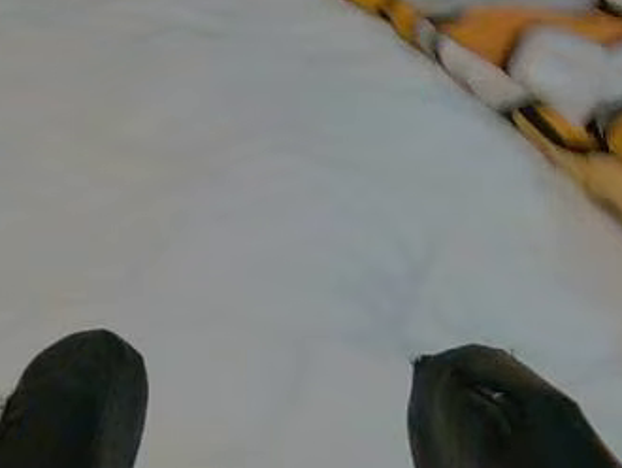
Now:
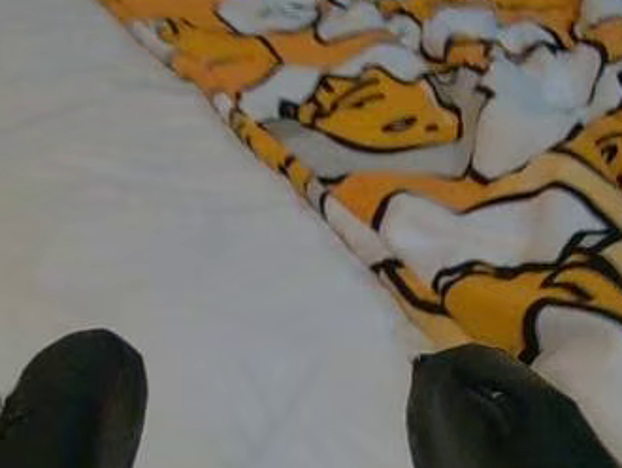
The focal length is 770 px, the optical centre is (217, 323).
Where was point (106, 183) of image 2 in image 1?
[185, 32]
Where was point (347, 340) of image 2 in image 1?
[487, 187]
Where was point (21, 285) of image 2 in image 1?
[114, 141]
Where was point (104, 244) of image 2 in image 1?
[197, 95]
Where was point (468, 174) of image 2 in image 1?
[598, 7]
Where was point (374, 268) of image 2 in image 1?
[507, 113]
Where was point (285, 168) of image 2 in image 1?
[386, 12]
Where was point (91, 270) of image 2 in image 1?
[188, 123]
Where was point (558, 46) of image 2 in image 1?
out of view
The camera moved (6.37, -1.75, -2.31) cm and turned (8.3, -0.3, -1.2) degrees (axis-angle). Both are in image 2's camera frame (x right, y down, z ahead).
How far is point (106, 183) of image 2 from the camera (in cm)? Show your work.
Same point in image 1: (185, 32)
Lens distortion: small
Without the rotation = (185, 32) rotated by (-8.3, 0.3, 1.2) degrees = (195, 153)
Shift in x = 195 - 106 = 89 px
Pixels from centre = 195 - 217 = -22 px
Depth = (focal length * move right - pixels from centre * move ahead) / shift = (770 * 6.37 - (-22) * (-2.31)) / 89 = (4904.9 - 50.82) / 89 = 4854.08 / 89 = 54.5 cm
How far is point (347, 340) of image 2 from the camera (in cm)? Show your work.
Same point in image 1: (487, 187)
Lens distortion: small
Without the rotation = (487, 187) rotated by (-8.3, 0.3, 1.2) degrees = (489, 305)
Shift in x = 489 - 347 = 142 px
Pixels from centre = 489 - 217 = 272 px
Depth = (focal length * move right - pixels from centre * move ahead) / shift = (770 * 6.37 - 272 * (-2.31)) / 142 = (4904.9 - (-628.32)) / 142 = 5533.22 / 142 = 39.0 cm
